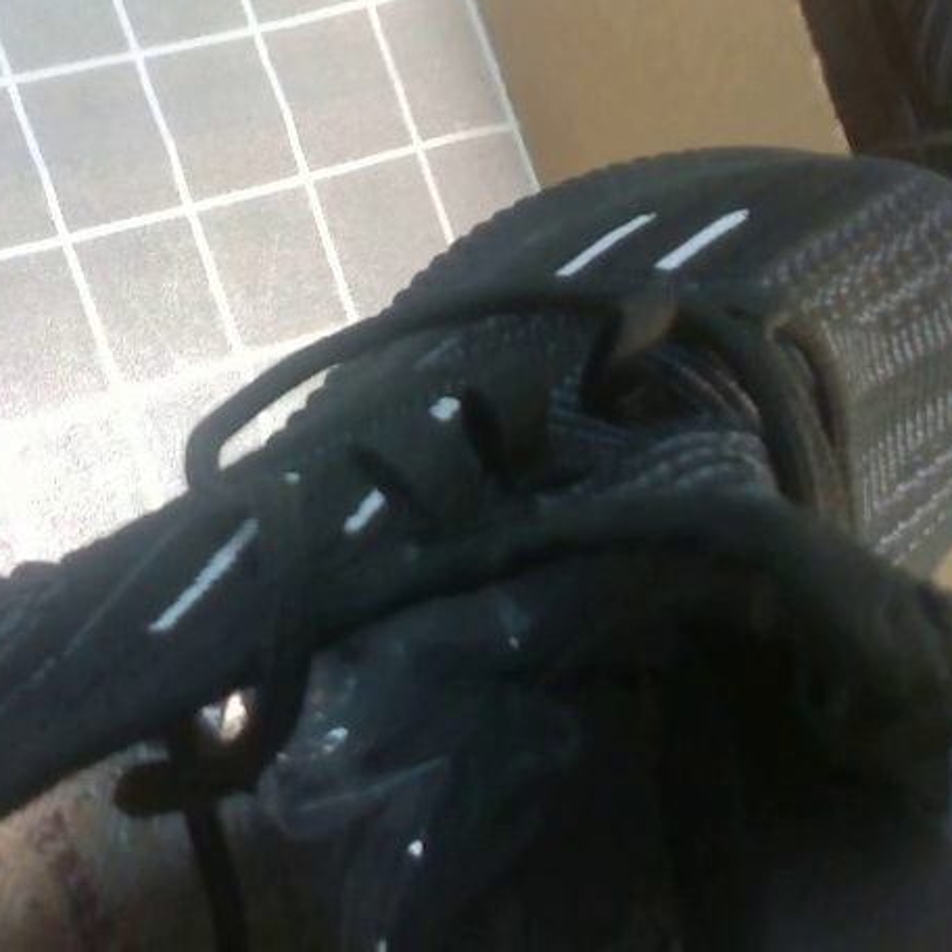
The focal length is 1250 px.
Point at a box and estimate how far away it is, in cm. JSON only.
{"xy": [633, 53], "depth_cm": 35.3}
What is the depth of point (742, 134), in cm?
32.5
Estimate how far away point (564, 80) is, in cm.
38.6
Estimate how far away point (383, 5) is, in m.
0.41
